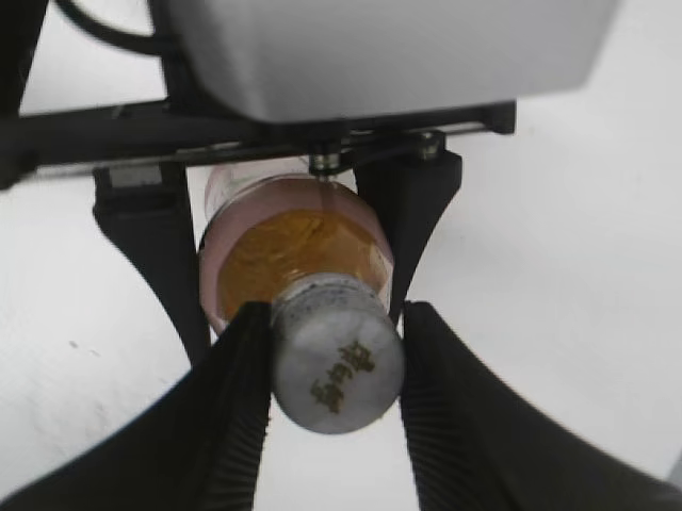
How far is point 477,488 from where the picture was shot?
0.203ft

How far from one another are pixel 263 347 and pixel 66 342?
257 mm

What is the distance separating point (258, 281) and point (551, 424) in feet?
0.264

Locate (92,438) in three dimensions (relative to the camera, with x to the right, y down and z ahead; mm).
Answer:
(-157, 127, 329)

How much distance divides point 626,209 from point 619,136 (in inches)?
2.10

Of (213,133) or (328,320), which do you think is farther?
(213,133)

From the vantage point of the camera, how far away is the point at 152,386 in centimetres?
33.0

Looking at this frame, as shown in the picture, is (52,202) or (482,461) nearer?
(482,461)

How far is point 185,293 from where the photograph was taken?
15.3 centimetres

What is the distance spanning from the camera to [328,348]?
0.329 ft

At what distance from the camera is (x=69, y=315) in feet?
1.006

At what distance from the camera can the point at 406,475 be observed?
39.7 cm

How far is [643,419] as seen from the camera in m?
0.440

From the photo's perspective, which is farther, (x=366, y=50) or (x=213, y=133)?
(x=213, y=133)

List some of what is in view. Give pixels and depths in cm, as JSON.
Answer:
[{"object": "grey-white cap", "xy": [336, 366], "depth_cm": 10.1}]

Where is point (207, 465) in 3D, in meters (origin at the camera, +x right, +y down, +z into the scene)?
(-0.017, 0.028, 0.064)

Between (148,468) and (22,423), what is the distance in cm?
31.7

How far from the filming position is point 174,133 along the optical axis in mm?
126
